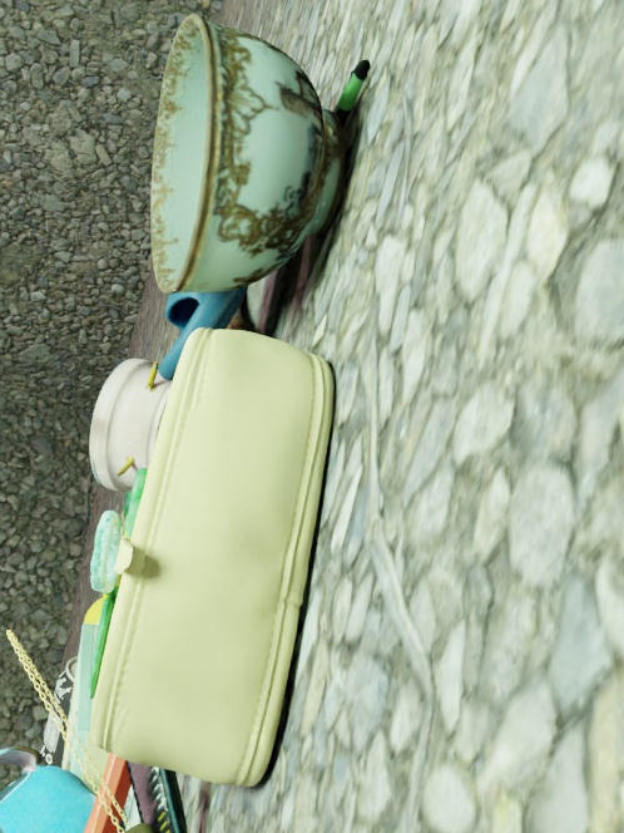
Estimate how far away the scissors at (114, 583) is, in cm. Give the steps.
Edge pixels: (141, 469), (89, 689)
Real size parallel to the image plane ≈ 11.8 cm
Apparent size = √((141 - 89)² + (689 - 469)²) = 226 px
Focal length ≈ 1150 px
Distance from the camera = focal length × real size / apparent size = 1150 × 11.8 / 226 = 60.0 cm
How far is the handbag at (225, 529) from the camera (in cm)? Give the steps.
Edge pixels: (251, 332), (173, 771)
Real size parallel to the image plane ≈ 23.3 cm
Apparent size = √((251 - 173)² + (771 - 332)²) = 446 px
Distance from the camera = focal length × real size / apparent size = 1150 × 23.3 / 446 = 60.1 cm
